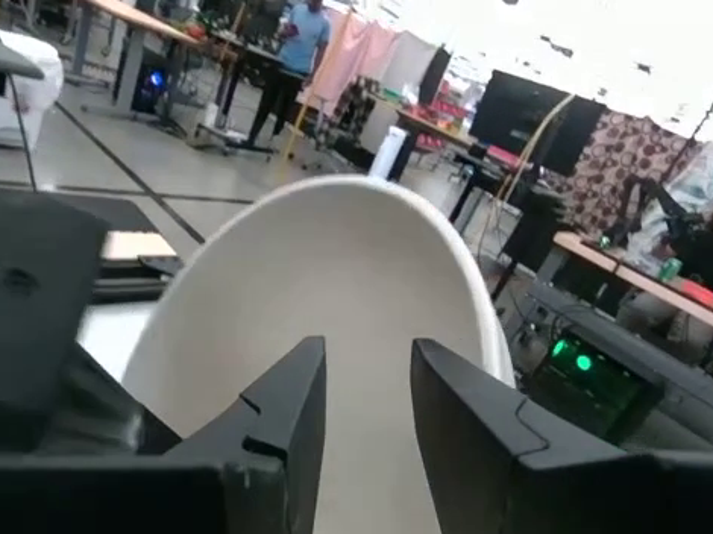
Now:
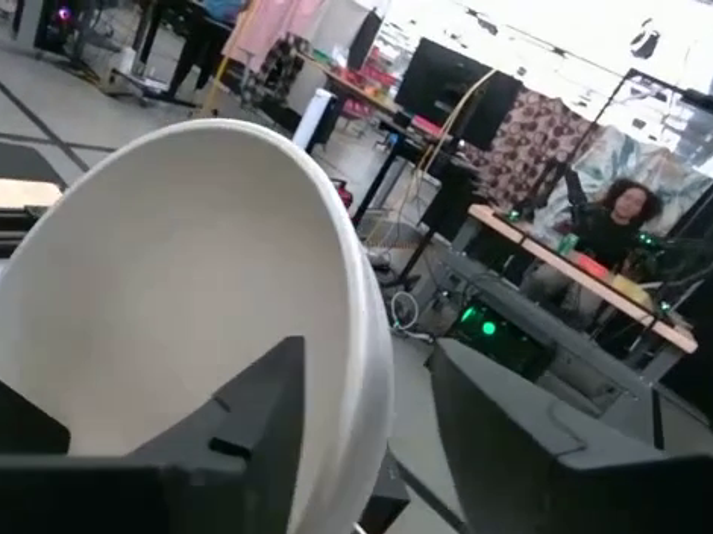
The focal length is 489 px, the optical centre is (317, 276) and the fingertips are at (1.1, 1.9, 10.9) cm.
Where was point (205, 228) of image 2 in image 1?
[327, 274]
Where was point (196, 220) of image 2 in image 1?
[318, 267]
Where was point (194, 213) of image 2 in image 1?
[317, 261]
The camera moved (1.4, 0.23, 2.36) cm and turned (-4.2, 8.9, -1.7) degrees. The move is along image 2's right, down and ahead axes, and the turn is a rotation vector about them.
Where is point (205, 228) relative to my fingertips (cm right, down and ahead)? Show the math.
In image 1: (327, 274)
Lens distortion: small
Without the rotation = (327, 274) rotated by (4.2, -8.9, 1.7) degrees = (251, 237)
Parallax in x = 251 - 205 = 46 px
Pixels from centre = 251 - 317 = -66 px
Depth = (focal length · move right - pixels from centre · move ahead) / parallax = (489 · 1.4 - (-66) · 2.36) / 46 = (684.6 - (-155.76)) / 46 = 840.36 / 46 = 18.3 cm
Right of the camera = (x - centre x) · depth / focal length = (205 - 317) · 18.3 / 489 = -4.2 cm
Down from the camera = (y - centre y) · depth / focal length = (228 - 276) · 18.3 / 489 = -1.8 cm
Offset = (right, down, depth) - fingertips = (-4.2, -1.8, 18.3) - (1.1, 1.9, 10.9) = (-5.3, -3.7, 7.4) cm
Between the fingers? no
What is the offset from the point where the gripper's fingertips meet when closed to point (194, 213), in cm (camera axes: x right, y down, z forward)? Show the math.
In image 1: (317, 261)
Lens distortion: small
Without the rotation = (317, 261) rotated by (4.2, -8.9, 1.7) degrees = (241, 223)
Parallax in x = 241 - 194 = 47 px
Pixels from centre = 241 - 317 = -76 px
Depth = (focal length · move right - pixels from centre · move ahead) / parallax = (489 · 1.4 - (-76) · 2.36) / 47 = (684.6 - (-179.36)) / 47 = 863.96 / 47 = 18.4 cm
Right of the camera = (x - centre x) · depth / focal length = (194 - 317) · 18.4 / 489 = -4.6 cm
Down from the camera = (y - centre y) · depth / focal length = (213 - 276) · 18.4 / 489 = -2.4 cm
Offset = (right, down, depth) - fingertips = (-4.6, -2.4, 18.4) - (1.1, 1.9, 10.9) = (-5.7, -4.3, 7.5) cm
Between the fingers? no
